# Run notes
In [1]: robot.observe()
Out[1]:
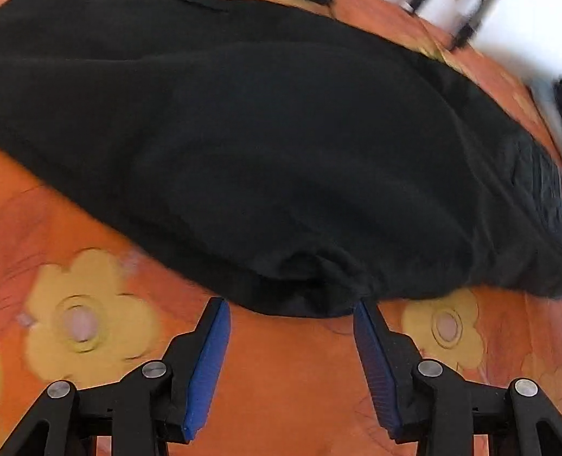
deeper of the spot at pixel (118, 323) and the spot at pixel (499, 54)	the spot at pixel (499, 54)
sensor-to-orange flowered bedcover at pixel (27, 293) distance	0.124 meters
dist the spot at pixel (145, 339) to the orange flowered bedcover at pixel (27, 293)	0.064 meters
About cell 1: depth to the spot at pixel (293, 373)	0.145 meters
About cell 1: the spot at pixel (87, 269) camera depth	0.139 meters
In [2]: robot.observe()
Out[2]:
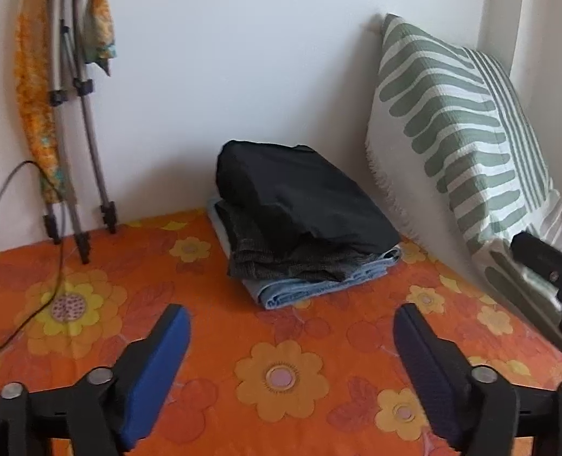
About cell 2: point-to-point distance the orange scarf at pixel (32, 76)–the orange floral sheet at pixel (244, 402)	0.483 meters
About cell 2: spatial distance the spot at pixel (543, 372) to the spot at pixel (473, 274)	0.258 meters
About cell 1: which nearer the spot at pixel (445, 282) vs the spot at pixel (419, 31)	the spot at pixel (445, 282)
